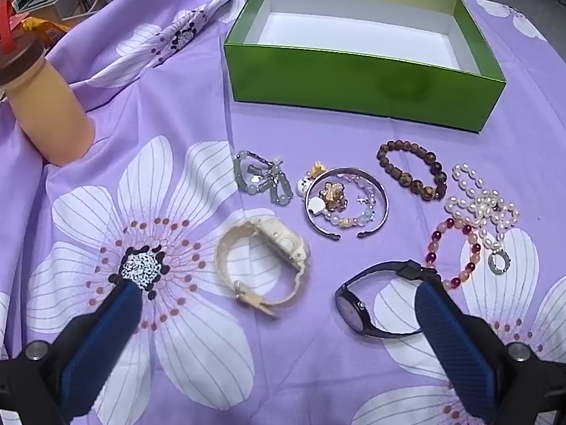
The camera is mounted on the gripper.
Moving the cream-coloured plastic watch toward the brown lid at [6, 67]: is that a move to the left or to the right in this view?
A) left
B) right
Answer: A) left
The cream-coloured plastic watch wider than 0.11 m?
A) Yes
B) No
Answer: B) No
The tan jar is fixed in place; which horizontal direction should the cream-coloured plastic watch be shifted to reach it?
A) right
B) left
Answer: B) left
In the wrist camera image, which vertical direction is the tan jar from the cream-coloured plastic watch? Choose down or up.
A) down
B) up
Answer: B) up
